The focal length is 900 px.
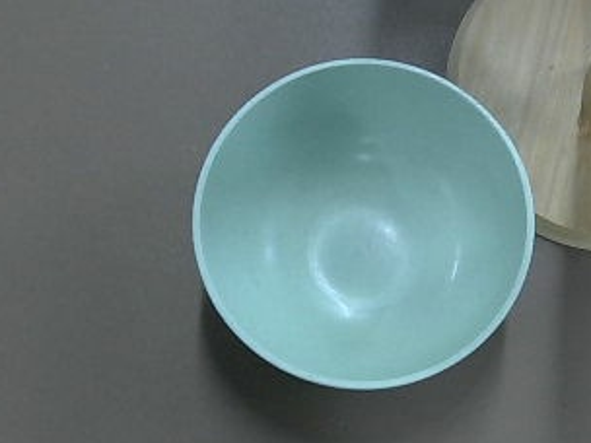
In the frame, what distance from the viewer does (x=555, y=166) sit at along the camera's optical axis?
1.308 ft

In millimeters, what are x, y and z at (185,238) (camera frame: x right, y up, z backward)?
(-49, -8, -418)

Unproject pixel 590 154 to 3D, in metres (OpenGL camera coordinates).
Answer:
(0.133, 0.031, -0.398)

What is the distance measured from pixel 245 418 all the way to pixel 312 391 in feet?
0.10

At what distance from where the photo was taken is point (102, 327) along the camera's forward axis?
41.2cm

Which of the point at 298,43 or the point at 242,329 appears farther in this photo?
the point at 298,43

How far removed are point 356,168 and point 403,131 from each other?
28 mm

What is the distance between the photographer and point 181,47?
1.449ft

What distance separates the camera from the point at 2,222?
428 mm

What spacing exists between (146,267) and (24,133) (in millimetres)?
86

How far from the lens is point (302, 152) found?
393 mm

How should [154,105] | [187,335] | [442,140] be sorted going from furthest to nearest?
[154,105]
[187,335]
[442,140]

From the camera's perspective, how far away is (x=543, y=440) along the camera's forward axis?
0.38m

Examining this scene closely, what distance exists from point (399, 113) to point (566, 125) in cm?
8.2

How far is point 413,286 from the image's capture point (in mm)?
390

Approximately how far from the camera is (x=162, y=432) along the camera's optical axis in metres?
0.40

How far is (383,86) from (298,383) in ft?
0.44

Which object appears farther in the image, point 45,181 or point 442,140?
point 45,181

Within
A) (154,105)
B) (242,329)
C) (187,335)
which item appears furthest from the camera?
(154,105)

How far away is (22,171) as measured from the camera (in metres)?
0.43

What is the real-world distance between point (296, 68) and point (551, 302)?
0.16 meters

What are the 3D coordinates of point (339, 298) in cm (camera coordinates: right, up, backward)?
(1.9, -3.4, -39.4)

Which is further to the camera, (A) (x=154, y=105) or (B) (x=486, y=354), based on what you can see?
(A) (x=154, y=105)
